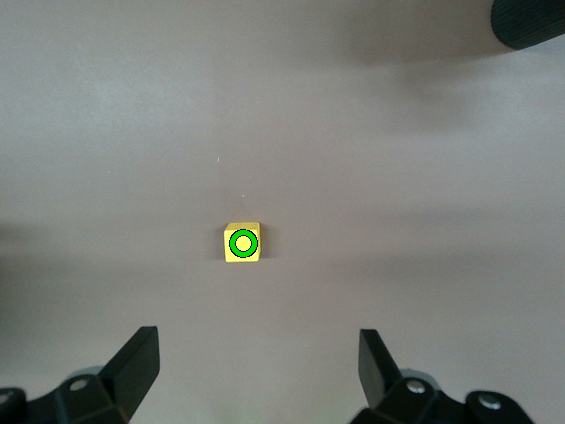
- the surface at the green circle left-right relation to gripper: left
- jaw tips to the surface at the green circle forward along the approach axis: 34.1 cm
